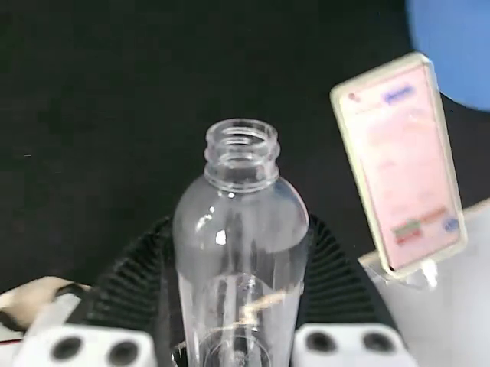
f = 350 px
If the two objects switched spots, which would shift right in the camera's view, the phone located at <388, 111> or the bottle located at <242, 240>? the bottle
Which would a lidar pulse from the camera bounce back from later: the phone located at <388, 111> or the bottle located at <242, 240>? the phone
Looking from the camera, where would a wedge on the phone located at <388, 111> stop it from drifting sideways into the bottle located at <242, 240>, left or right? left
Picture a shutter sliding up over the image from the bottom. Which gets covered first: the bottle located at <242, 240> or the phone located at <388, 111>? the bottle
